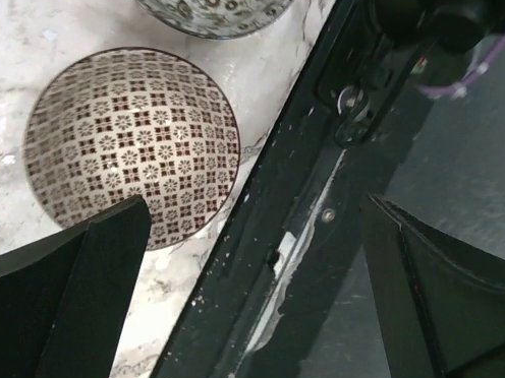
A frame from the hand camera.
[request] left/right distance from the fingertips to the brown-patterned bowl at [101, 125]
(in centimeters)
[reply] 8.0 left
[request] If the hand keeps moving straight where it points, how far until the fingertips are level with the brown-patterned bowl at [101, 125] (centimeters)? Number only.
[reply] 6.0
